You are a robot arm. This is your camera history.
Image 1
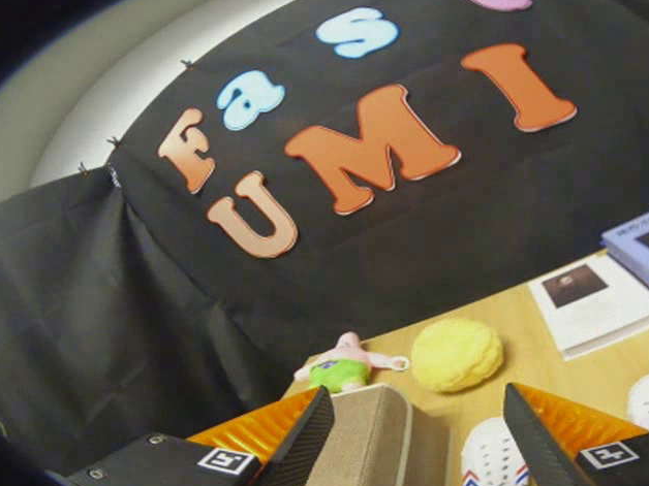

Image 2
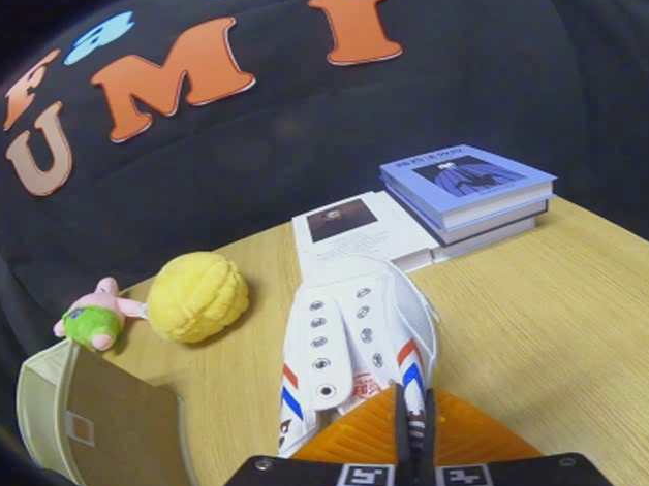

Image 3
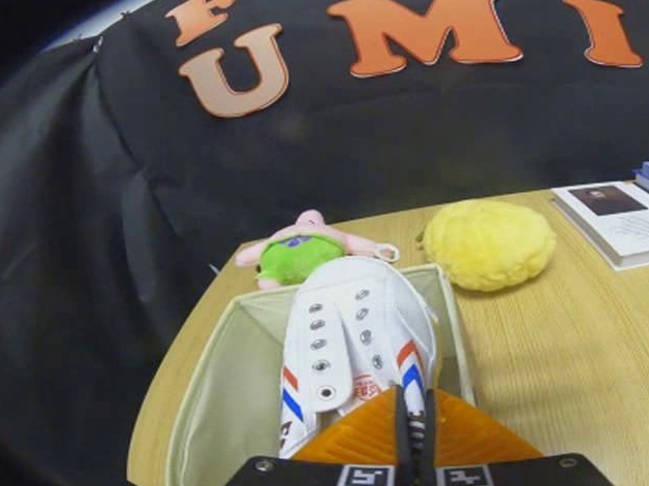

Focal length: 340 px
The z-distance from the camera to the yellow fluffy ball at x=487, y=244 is 34.6 cm.
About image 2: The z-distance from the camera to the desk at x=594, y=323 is 23.6 cm.
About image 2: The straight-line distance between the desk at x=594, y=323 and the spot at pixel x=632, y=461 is 16.4 cm.
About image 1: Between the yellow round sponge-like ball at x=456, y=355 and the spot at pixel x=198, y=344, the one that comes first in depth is the yellow round sponge-like ball at x=456, y=355.
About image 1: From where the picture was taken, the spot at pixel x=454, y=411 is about 44.3 cm away.
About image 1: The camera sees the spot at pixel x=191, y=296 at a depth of 117.9 cm.
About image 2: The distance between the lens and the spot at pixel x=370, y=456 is 7.8 cm.
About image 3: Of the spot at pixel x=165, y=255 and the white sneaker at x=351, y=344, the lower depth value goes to the white sneaker at x=351, y=344.
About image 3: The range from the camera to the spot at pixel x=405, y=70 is 60.1 cm.
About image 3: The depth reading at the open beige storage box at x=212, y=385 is 22.6 cm.
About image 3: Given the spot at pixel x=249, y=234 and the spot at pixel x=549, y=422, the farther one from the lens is the spot at pixel x=249, y=234.
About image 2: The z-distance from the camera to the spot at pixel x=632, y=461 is 11.0 cm.
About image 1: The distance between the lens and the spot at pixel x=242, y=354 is 117.4 cm.
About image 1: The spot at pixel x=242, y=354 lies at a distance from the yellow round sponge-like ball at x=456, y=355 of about 92.9 cm.
